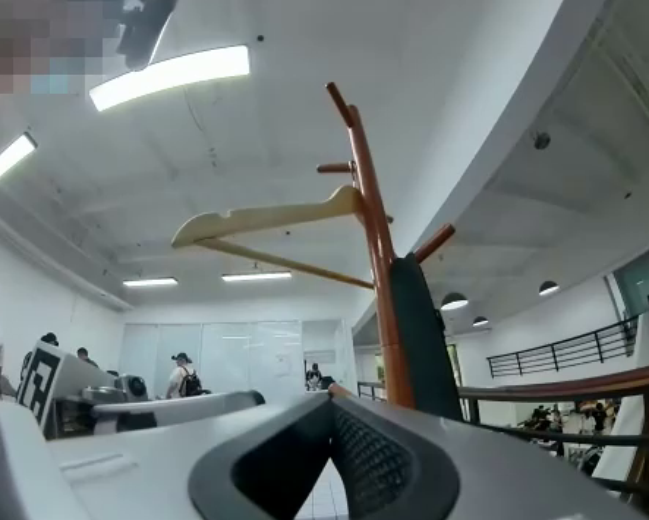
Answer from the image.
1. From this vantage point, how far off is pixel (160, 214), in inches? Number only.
133
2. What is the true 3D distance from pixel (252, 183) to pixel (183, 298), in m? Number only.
3.40
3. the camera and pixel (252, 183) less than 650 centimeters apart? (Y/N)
Y
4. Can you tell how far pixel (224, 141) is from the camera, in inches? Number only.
97
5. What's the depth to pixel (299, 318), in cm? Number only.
464
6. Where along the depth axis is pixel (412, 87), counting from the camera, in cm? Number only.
173
